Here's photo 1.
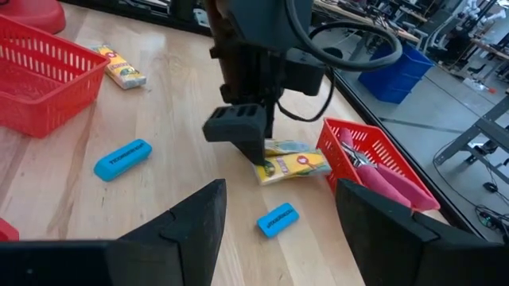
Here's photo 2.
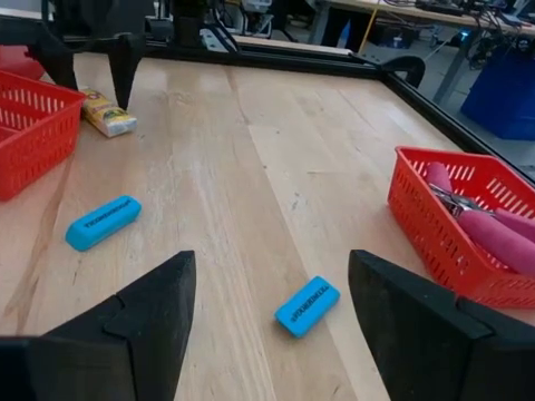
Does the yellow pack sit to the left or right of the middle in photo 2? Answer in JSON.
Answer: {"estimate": "left"}
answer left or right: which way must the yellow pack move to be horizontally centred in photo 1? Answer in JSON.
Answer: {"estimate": "right"}
